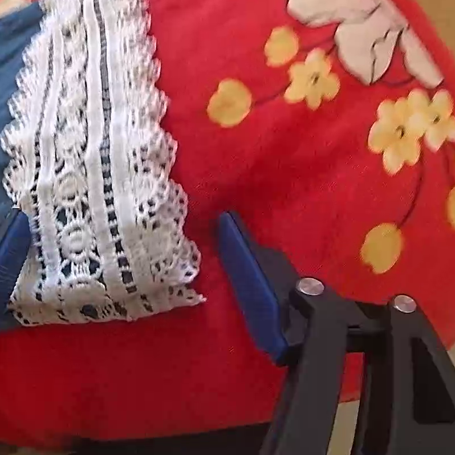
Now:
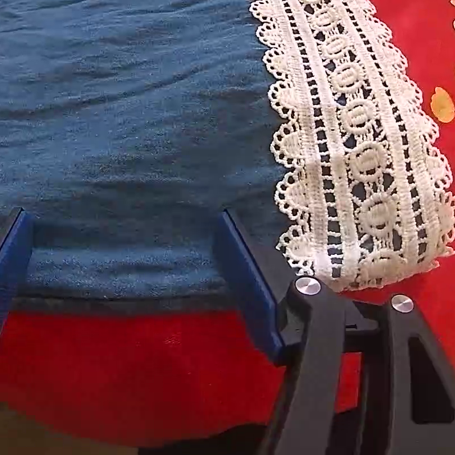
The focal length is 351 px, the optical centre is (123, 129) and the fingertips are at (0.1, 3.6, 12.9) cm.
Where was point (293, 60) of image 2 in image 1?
[37, 96]
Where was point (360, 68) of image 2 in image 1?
[82, 89]
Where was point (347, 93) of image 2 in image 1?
[68, 118]
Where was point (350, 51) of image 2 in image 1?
[80, 72]
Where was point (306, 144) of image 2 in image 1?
[27, 176]
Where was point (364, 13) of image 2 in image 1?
[117, 19]
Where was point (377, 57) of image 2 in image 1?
[109, 69]
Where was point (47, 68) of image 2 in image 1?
out of view
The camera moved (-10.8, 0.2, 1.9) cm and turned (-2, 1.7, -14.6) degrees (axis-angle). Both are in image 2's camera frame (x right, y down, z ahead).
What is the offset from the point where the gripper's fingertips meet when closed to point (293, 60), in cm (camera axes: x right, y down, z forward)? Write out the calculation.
Match in image 1: (37, 96)
Lens distortion: large, but it has little effect on this depth
Corrected for the turn = (37, 96) rotated by (2, -1.7, 14.6) degrees = (38, 61)
Shift in x = 38 - 293 = -255 px
Pixels from centre = 38 - 123 = -85 px
Depth = (focal length · move right - pixels from centre · move ahead) / shift = (351 · (-10.8) - (-85) · 1.9) / (-255) = (-3790.8 - (-161.5)) / (-255) = -3629.3 / (-255) = 14.2 cm
Right of the camera ≈ 7.7 cm
Down from the camera ≈ -3.1 cm
Offset = (right, down, depth) - fingertips = (7.7, -3.1, 14.2) - (0.1, 3.6, 12.9) = (7.6, -6.7, 1.3) cm
Between the fingers? no
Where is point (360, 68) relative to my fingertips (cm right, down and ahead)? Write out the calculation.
Match in image 1: (82, 89)
Lens distortion: too large to triangulate
Estimated depth ≈ 11.6 cm
Right of the camera ≈ 9.5 cm
Down from the camera ≈ -2.4 cm
Offset = (right, down, depth) - fingertips = (9.5, -2.4, 11.6) - (0.1, 3.6, 12.9) = (9.4, -6.0, -1.3) cm
Between the fingers? no
